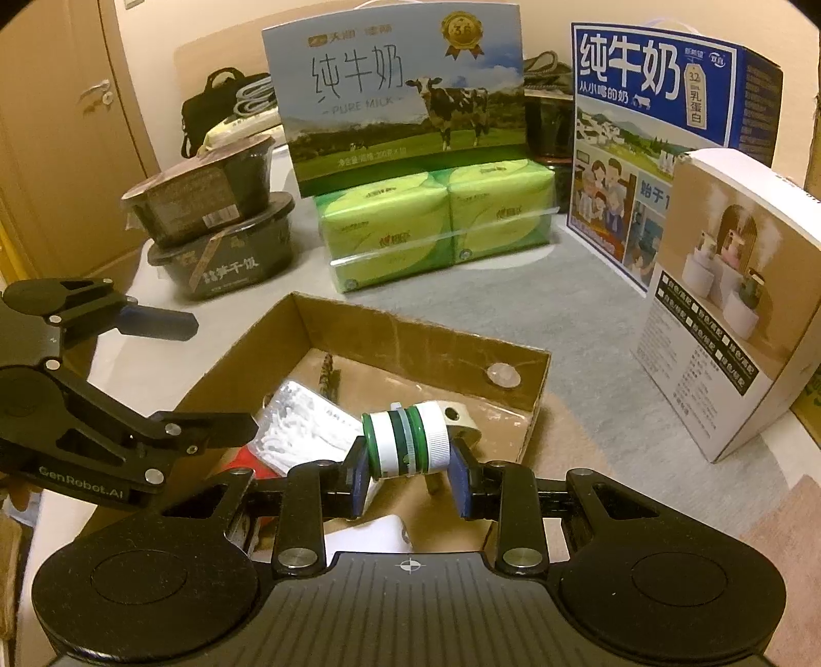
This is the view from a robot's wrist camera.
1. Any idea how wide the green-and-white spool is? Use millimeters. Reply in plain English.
From the image, the width of the green-and-white spool is estimated at 29 mm.
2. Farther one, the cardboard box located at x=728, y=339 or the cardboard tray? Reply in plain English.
Between the cardboard tray and the cardboard box located at x=728, y=339, the one that lies farther from the camera is the cardboard tray.
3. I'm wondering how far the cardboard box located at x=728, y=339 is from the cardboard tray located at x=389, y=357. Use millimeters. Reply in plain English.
In the real scene, the cardboard tray located at x=389, y=357 and the cardboard box located at x=728, y=339 are separated by 248 mm, point to point.
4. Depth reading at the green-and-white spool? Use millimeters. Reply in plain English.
The range from the camera to the green-and-white spool is 133 mm.
